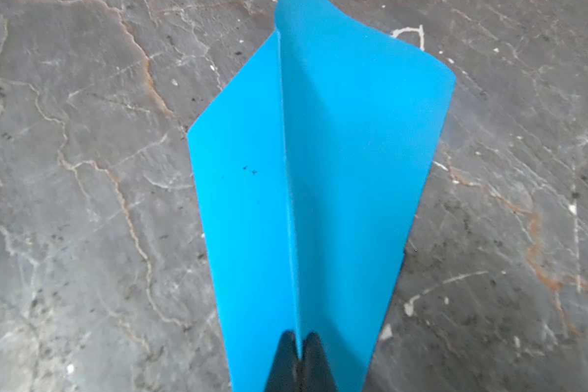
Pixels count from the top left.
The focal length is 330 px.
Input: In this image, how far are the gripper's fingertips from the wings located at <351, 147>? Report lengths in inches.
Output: 3.1 in.
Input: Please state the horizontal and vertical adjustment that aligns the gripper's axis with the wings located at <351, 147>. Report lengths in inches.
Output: 0.9 in right; 1.0 in up.
